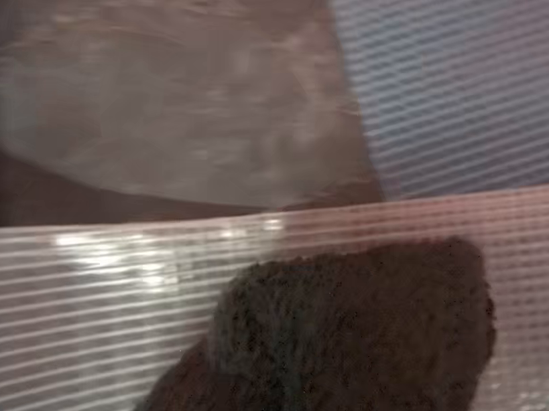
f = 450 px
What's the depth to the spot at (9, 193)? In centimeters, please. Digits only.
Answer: 13.4
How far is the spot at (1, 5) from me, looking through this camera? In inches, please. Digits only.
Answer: 5.5
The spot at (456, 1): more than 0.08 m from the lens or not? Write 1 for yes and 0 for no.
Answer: 1
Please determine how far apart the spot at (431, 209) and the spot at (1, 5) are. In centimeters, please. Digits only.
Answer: 12.6
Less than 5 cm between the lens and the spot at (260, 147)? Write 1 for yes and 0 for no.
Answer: 0
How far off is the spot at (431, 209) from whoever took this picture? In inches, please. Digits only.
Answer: 4.3
